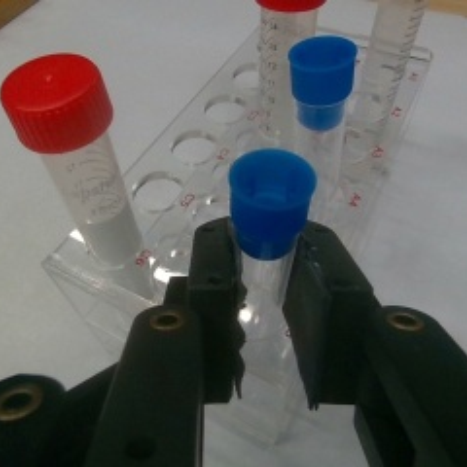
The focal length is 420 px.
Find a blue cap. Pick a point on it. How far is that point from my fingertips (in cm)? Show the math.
Where the fingertips would meet: pixel (252, 257), depth: about 11.2 cm
Blue cap: pixel (273, 179), depth: about 7.1 cm
Ahead = object depth - fingertip depth = 7.1 - 11.2 = -4.1 cm
Right of the fingertips: about 0.0 cm
Down from the fingertips: about -1.5 cm
Total distance = sqrt(ahead^2 + right^2 + down^2) = sqrt((-4.1)^2 + 0.0^2 + (-1.5)^2) = 4.4 cm
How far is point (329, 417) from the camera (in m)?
0.161
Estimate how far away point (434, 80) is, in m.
0.278
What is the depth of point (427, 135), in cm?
24.9
